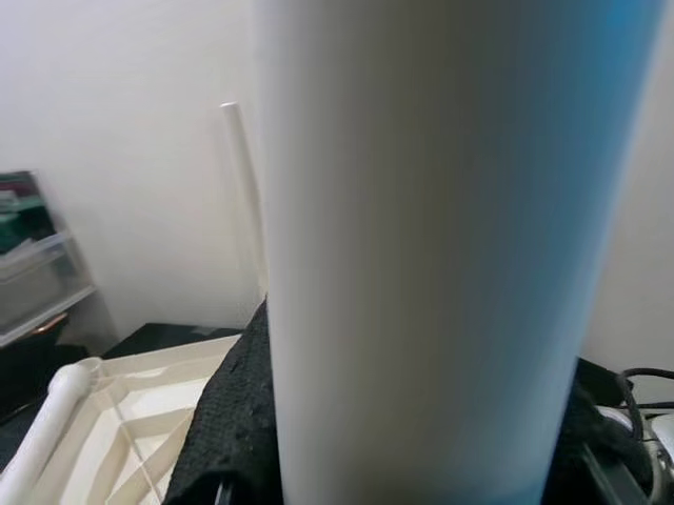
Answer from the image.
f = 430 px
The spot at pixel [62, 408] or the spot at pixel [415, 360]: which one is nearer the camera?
The spot at pixel [415, 360].
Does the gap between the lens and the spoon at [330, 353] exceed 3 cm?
I don't see a spoon.
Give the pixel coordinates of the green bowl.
This photo doesn't show any green bowl.
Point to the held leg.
[421, 264]
